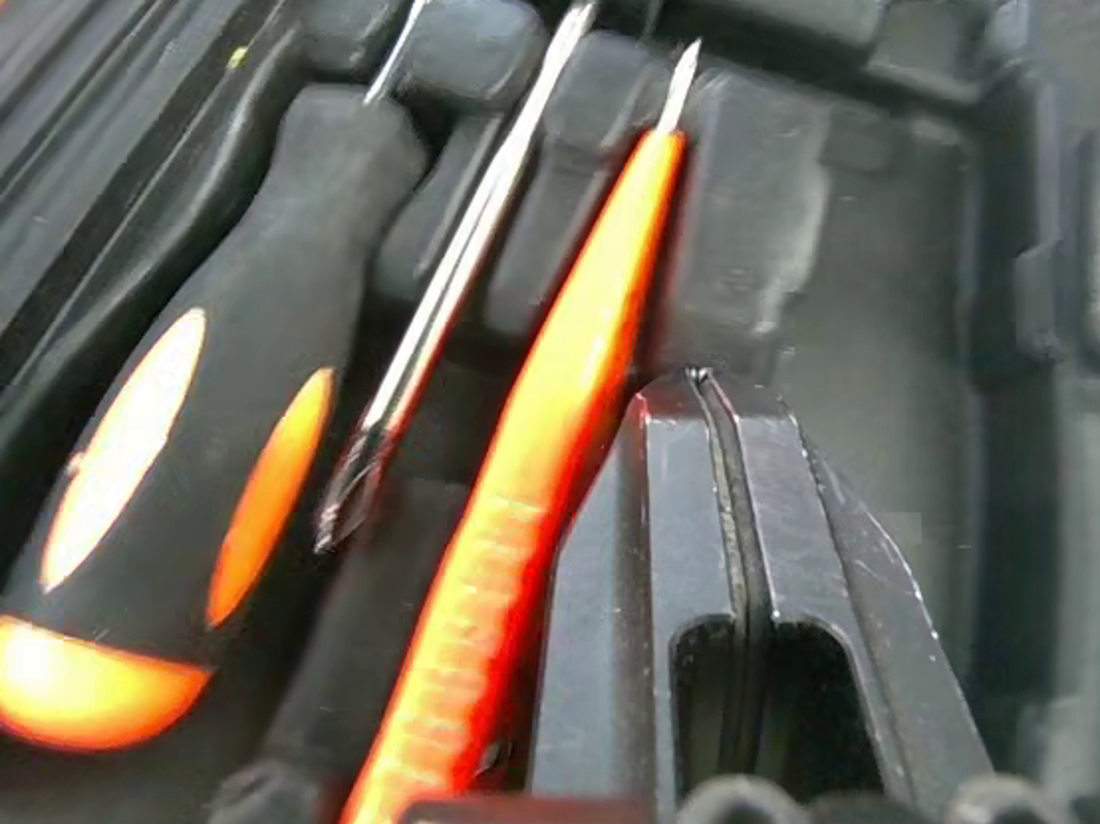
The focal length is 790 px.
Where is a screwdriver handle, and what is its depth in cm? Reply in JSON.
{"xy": [161, 523], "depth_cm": 8.3}
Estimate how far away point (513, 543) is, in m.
0.08
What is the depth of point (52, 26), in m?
0.10
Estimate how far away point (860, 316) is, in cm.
12.8
